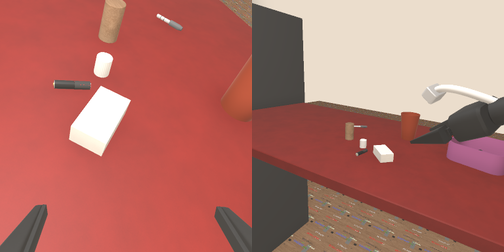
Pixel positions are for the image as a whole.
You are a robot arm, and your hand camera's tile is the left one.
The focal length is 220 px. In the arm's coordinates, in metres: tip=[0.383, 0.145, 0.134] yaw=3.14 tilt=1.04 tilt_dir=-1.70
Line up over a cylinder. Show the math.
Cylinder: pixel (111, 19)
Going straight down, the gripper lands at: (92, 247)
Offset right in the picture ≈ 0.008 m
Offset up in the picture ≈ 0.285 m
Picture right, in the arm's axes = (cos(yaw), sin(yaw)) = (cos(3.14), sin(3.14)) = (-1.000, 0.002)
Picture up, in the arm's axes = (-sin(yaw), cos(yaw)) = (-0.002, -1.000)
Move = offset right × picture right + offset up × picture up = 0.008 × (-1.000, 0.002) + 0.285 × (-0.002, -1.000) = (-0.009, -0.285) m
New position = tip + move = (0.383, 0.145) + (-0.009, -0.285) = (0.374, -0.140) m
Length of the move = √((-0.009)² + (-0.285)²) = 0.285 m
Already lined up (within 0.02 m)? 0.285 ≥ 0.02, so no
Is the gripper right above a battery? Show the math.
Battery: pixel (71, 84)
Going straight down, the gripper lands at: (92, 247)
Offset right in the picture ≈ -0.035 m
Offset up in the picture ≈ 0.170 m
Picture right, in the arm's axes = (cos(yaw), sin(yaw)) = (cos(3.14), sin(3.14)) = (-1.000, 0.002)
Picture up, in the arm's axes = (-sin(yaw), cos(yaw)) = (-0.002, -1.000)
Move = offset right × picture right + offset up × picture up = -0.035 × (-1.000, 0.002) + 0.170 × (-0.002, -1.000) = (0.035, -0.170) m
New position = tip + move = (0.383, 0.145) + (0.035, -0.170) = (0.418, -0.025) m
Length of the move = √(0.035² + (-0.170)²) = 0.174 m
Lined up (within 0.02 m)? 0.174 ≥ 0.02, so no
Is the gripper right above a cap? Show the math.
Cap: pixel (103, 64)
Going straight down, the gripper lands at: (92, 247)
Offset right in the picture ≈ 0.001 m
Offset up in the picture ≈ 0.202 m
Picture right, in the arm's axes = (cos(yaw), sin(yaw)) = (cos(3.14), sin(3.14)) = (-1.000, 0.002)
Picture up, in the arm's axes = (-sin(yaw), cos(yaw)) = (-0.002, -1.000)
Move = offset right × picture right + offset up × picture up = 0.001 × (-1.000, 0.002) + 0.202 × (-0.002, -1.000) = (-0.001, -0.202) m
New position = tip + move = (0.383, 0.145) + (-0.001, -0.202) = (0.382, -0.057) m
Length of the move = √((-0.001)² + (-0.202)²) = 0.202 m
Lined up (within 0.02 m)? 0.202 ≥ 0.02, so no
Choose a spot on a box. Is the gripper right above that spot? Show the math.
Box: pixel (99, 120)
Going straight down, the gripper lands at: (92, 247)
Offset right in the picture ≈ -0.002 m
Offset up in the picture ≈ 0.108 m
Picture right, in the arm's axes = (cos(yaw), sin(yaw)) = (cos(3.14), sin(3.14)) = (-1.000, 0.002)
Picture up, in the arm's axes = (-sin(yaw), cos(yaw)) = (-0.002, -1.000)
Move = offset right × picture right + offset up × picture up = -0.002 × (-1.000, 0.002) + 0.108 × (-0.002, -1.000) = (0.002, -0.108) m
New position = tip + move = (0.383, 0.145) + (0.002, -0.108) = (0.385, 0.037) m
Length of the move = √(0.002² + (-0.108)²) = 0.108 m
Lined up (within 0.02 m)? 0.108 ≥ 0.02, so no
